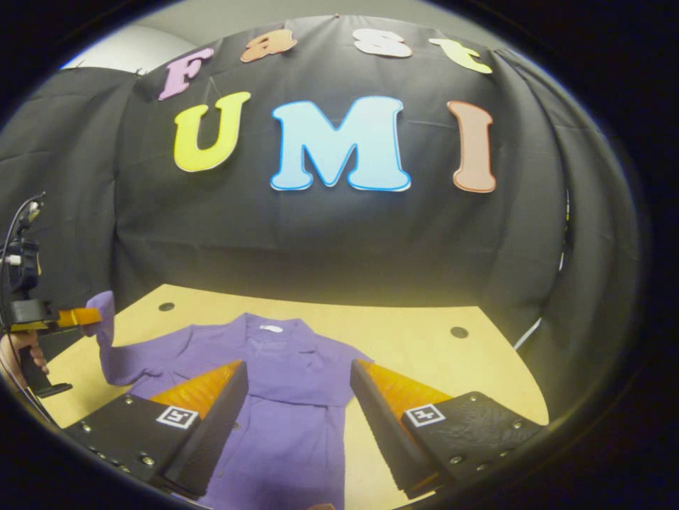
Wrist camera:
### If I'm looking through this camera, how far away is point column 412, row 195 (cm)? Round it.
52 centimetres

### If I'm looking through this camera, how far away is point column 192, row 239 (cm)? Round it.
65 centimetres

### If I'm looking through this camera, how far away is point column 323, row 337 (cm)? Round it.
47 centimetres

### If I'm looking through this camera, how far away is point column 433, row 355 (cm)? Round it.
39 centimetres

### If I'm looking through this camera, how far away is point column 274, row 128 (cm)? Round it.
53 centimetres

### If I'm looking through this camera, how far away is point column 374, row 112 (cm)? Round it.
46 centimetres

